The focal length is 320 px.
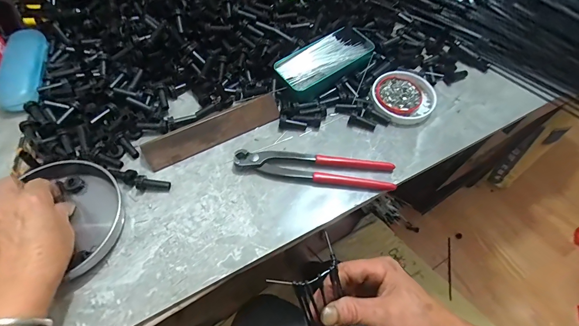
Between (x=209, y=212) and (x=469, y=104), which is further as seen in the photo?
(x=469, y=104)

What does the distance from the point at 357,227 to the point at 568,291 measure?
862 mm

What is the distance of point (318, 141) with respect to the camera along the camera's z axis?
0.431 m

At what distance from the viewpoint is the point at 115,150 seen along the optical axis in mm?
405

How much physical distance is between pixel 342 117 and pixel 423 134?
115mm

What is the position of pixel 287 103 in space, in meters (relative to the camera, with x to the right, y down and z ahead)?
(-0.003, -0.084, 0.449)

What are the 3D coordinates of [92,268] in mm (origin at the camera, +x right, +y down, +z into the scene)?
(-212, 114, 343)

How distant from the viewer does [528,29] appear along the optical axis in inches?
20.94

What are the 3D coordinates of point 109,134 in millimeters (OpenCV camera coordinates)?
(-233, -38, 411)

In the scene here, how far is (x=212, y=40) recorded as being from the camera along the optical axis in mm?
472

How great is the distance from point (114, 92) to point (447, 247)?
1186 millimetres

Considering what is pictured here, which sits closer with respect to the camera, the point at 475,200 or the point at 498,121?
the point at 498,121

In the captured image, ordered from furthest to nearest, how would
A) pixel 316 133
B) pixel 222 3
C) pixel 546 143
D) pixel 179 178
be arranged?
pixel 546 143, pixel 222 3, pixel 316 133, pixel 179 178

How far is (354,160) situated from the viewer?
1.335ft

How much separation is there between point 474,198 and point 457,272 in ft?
1.262

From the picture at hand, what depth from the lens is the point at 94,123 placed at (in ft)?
1.352

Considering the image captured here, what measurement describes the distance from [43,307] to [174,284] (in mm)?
109

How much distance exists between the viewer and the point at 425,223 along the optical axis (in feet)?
3.972

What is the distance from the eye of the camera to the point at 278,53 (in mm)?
469

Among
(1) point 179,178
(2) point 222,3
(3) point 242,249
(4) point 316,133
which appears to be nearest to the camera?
(3) point 242,249

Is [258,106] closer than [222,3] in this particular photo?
Yes

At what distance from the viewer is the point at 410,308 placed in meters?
0.264

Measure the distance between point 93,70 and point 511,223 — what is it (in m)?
1.456
